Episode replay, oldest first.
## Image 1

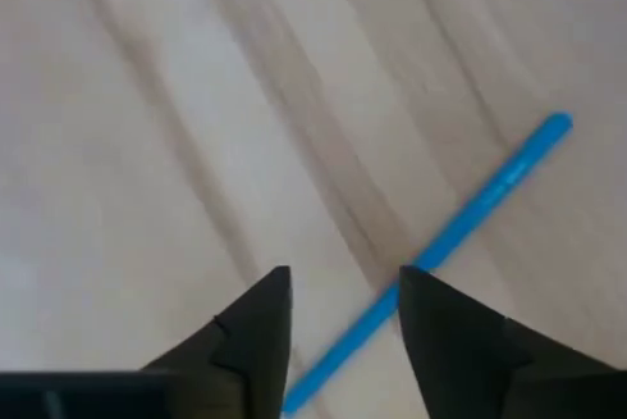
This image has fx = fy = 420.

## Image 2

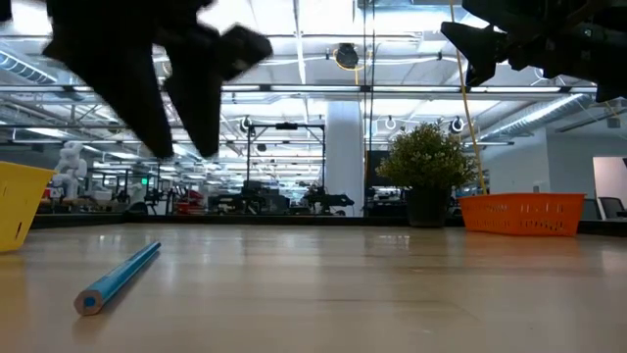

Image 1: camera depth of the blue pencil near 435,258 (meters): 0.16
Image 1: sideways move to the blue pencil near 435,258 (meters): right 0.04
